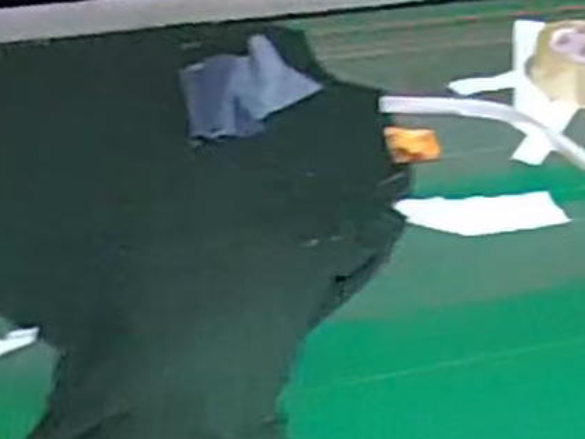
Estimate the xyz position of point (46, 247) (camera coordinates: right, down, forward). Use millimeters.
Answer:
(-209, 26, 957)

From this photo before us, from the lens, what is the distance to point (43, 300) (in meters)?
0.902

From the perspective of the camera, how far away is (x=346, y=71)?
116.1 cm

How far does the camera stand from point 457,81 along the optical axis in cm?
113.6

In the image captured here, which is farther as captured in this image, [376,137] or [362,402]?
[376,137]

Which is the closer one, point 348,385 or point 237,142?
point 348,385

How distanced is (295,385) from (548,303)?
23.9 centimetres

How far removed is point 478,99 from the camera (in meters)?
1.087

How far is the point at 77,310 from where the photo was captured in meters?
0.887

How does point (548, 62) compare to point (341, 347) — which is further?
point (548, 62)

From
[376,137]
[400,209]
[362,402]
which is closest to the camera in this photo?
[362,402]

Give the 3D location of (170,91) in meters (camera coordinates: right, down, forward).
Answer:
(-0.121, -0.131, 1.126)

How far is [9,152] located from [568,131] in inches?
21.96

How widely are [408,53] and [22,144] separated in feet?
1.378

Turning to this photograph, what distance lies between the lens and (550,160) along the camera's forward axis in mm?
1006

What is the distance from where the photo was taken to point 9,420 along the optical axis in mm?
792

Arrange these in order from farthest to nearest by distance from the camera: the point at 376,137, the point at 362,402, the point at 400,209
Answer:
the point at 376,137
the point at 400,209
the point at 362,402

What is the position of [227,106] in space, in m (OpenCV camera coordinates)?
(-0.062, -0.114, 1.099)

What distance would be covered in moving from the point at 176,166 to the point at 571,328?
40.9 centimetres

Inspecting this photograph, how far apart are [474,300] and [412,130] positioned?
0.786 feet

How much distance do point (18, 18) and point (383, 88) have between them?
0.458 metres

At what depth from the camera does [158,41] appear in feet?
3.971

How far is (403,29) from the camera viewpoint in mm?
1226
